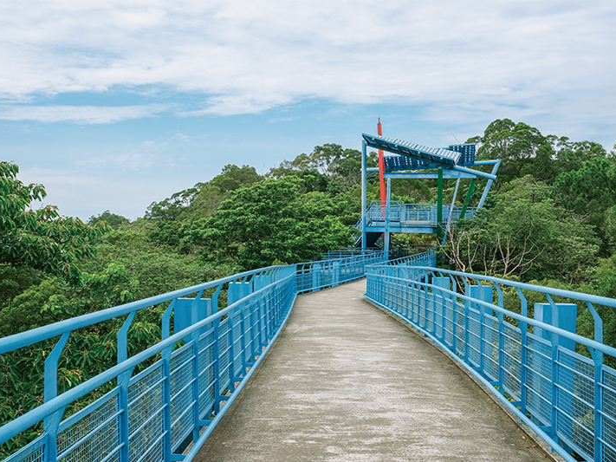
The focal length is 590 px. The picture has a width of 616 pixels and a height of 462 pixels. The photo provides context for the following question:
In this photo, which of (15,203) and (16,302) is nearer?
(15,203)

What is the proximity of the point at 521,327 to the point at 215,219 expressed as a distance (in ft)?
92.5

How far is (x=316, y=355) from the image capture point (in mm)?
8741

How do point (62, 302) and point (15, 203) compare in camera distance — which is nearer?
point (15, 203)

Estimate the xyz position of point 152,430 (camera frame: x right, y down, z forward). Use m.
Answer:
(-0.97, 1.24, 3.72)

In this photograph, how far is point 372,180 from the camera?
79.7 m

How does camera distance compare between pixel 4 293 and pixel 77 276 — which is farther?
pixel 4 293

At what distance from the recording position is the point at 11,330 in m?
21.1

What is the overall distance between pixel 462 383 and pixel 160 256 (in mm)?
24068

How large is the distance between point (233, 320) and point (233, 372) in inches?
21.6

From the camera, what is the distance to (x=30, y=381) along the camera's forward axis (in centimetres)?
1037

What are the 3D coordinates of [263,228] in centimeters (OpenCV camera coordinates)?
(-234, -14, 3161)

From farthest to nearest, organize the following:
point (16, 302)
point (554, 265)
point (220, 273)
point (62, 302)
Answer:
point (554, 265), point (220, 273), point (16, 302), point (62, 302)

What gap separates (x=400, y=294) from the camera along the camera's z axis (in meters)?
14.1

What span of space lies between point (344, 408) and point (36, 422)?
12.6 ft

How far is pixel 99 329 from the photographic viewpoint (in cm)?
1405

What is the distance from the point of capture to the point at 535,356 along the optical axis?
5.04m

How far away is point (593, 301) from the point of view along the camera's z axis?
3822mm

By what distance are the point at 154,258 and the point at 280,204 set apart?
7491mm

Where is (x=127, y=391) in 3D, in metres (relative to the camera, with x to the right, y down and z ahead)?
(-0.99, 0.88, 3.26)

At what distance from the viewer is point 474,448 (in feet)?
15.3

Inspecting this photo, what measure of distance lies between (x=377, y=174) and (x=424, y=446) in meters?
74.8

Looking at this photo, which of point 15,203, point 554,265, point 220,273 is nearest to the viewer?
point 15,203
